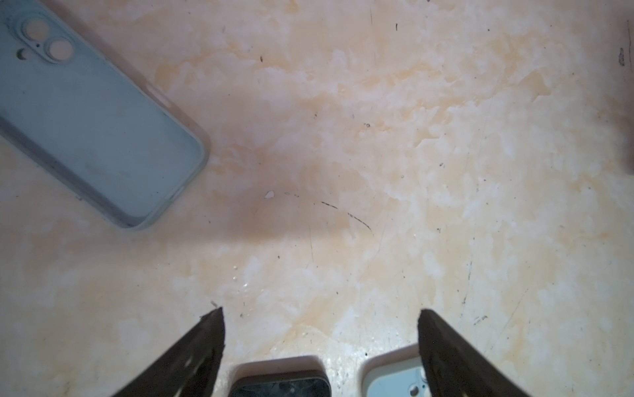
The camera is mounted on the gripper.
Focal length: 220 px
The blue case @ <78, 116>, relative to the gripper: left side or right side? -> left
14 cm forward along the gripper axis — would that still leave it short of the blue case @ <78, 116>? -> nope
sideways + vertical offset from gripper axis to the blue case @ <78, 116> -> left: 16.0 cm / up: 6.5 cm
